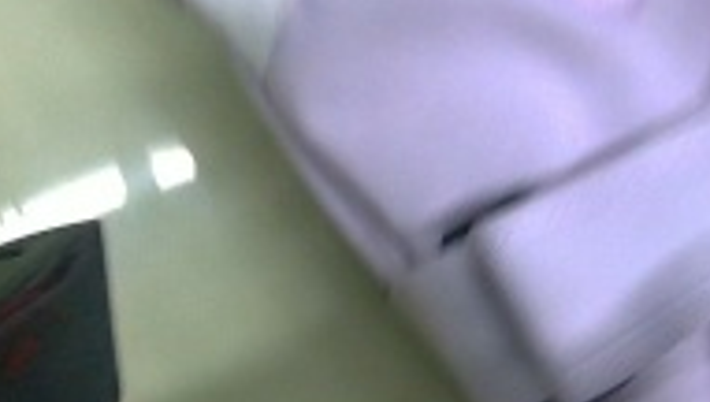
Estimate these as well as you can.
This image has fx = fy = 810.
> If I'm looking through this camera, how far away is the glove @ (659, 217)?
About 11.0 cm.
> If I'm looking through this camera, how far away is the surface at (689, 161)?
About 11.5 cm.
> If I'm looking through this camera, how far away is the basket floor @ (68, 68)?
About 18.3 cm.
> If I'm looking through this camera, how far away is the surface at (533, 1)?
About 11.9 cm.
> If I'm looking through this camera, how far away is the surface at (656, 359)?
About 10.4 cm.
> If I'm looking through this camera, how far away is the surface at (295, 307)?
About 17.3 cm.
